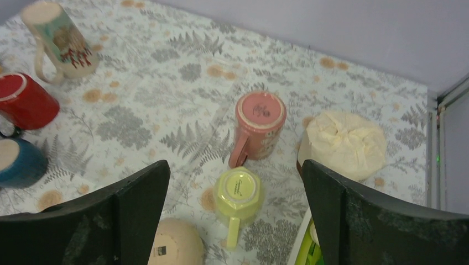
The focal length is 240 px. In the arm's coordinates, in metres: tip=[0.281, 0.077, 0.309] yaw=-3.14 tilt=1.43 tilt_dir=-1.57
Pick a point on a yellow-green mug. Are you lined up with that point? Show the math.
Yellow-green mug: at (238, 190)
Spot straight below the gripper: (231, 230)
Offset right in the picture ~ 0.008 m
Offset up in the picture ~ 0.047 m
Picture right, in the arm's axes = (cos(yaw), sin(yaw)) = (cos(-3.14), sin(-3.14)) = (-1.000, -0.002)
Picture up, in the arm's axes = (-sin(yaw), cos(yaw)) = (0.002, -1.000)
Move = offset right * picture right + offset up * picture up = 0.008 * (-1.000, -0.002) + 0.047 * (0.002, -1.000) = (-0.008, -0.047) m
Goal = tip + move = (0.281, 0.077) + (-0.008, -0.047) = (0.273, 0.030) m
Distance to move = sqrt((-0.008)**2 + (-0.047)**2) = 0.048 m
Lined up (within 0.02 m)? 0.048 >= 0.02, so no
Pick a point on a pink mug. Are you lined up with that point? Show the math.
Pink mug: at (261, 111)
Spot straight below the gripper: (231, 230)
Offset right in the picture ~ 0.046 m
Offset up in the picture ~ 0.179 m
Picture right, in the arm's axes = (cos(yaw), sin(yaw)) = (cos(-3.14), sin(-3.14)) = (-1.000, -0.002)
Picture up, in the arm's axes = (-sin(yaw), cos(yaw)) = (0.002, -1.000)
Move = offset right * picture right + offset up * picture up = 0.046 * (-1.000, -0.002) + 0.179 * (0.002, -1.000) = (-0.046, -0.179) m
Goal = tip + move = (0.281, 0.077) + (-0.046, -0.179) = (0.235, -0.102) m
Distance to move = sqrt((-0.046)**2 + (-0.179)**2) = 0.185 m
Lined up (within 0.02 m)? 0.185 >= 0.02, so no
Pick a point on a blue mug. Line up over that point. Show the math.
Blue mug: at (23, 160)
Spot straight below the gripper: (231, 230)
Offset right in the picture ~ -0.355 m
Offset up in the picture ~ 0.111 m
Picture right, in the arm's axes = (cos(yaw), sin(yaw)) = (cos(-3.14), sin(-3.14)) = (-1.000, -0.002)
Picture up, in the arm's axes = (-sin(yaw), cos(yaw)) = (0.002, -1.000)
Move = offset right * picture right + offset up * picture up = -0.355 * (-1.000, -0.002) + 0.111 * (0.002, -1.000) = (0.355, -0.110) m
Goal = tip + move = (0.281, 0.077) + (0.355, -0.110) = (0.636, -0.033) m
Distance to move = sqrt(0.355**2 + (-0.110)**2) = 0.372 m
Lined up to begin with (within 0.02 m)? 0.372 >= 0.02, so no
